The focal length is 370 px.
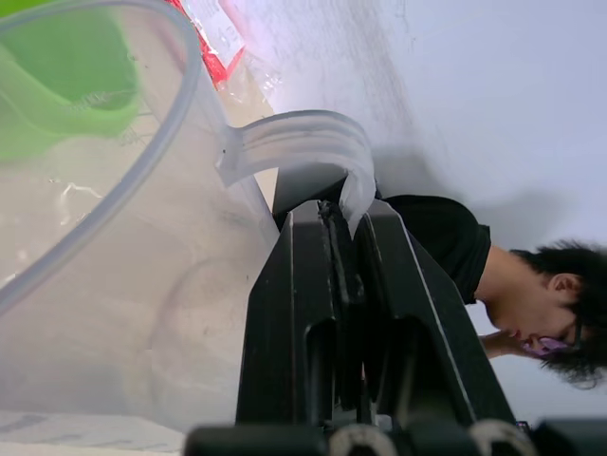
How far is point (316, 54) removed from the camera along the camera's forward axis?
30.80 inches

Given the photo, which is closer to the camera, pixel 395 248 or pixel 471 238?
pixel 395 248

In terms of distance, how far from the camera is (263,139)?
0.074 metres

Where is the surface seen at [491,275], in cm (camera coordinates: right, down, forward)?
(43.4, 11.8, 85.3)

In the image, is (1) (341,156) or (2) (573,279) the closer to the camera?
(1) (341,156)

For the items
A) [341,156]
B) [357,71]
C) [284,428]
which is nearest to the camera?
[284,428]

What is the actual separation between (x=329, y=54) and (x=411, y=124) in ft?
0.779

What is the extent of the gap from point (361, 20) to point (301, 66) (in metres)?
0.156

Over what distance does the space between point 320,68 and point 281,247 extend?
0.812 m

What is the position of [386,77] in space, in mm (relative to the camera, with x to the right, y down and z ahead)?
(173, -308, 774)

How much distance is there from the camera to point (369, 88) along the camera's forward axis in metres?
0.805

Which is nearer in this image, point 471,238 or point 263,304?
point 263,304

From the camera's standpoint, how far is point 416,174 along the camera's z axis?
0.926m

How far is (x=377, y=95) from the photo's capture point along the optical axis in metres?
0.810

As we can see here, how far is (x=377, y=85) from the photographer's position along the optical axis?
2.607 feet

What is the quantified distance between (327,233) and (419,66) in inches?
29.98

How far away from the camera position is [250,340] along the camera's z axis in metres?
0.060

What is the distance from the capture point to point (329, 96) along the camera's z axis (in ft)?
2.760

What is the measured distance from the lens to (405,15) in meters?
0.667

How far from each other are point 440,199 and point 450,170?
0.247 feet

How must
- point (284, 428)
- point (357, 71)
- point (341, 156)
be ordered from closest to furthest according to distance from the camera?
point (284, 428) → point (341, 156) → point (357, 71)

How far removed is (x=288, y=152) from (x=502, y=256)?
908 millimetres

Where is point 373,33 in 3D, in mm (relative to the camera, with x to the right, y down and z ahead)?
(137, -375, 726)
